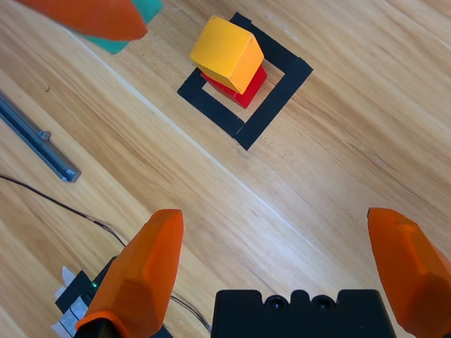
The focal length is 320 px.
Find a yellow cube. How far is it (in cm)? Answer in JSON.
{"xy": [227, 54], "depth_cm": 24.7}
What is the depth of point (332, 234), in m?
0.311
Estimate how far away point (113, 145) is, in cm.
36.1
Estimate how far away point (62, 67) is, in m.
0.376
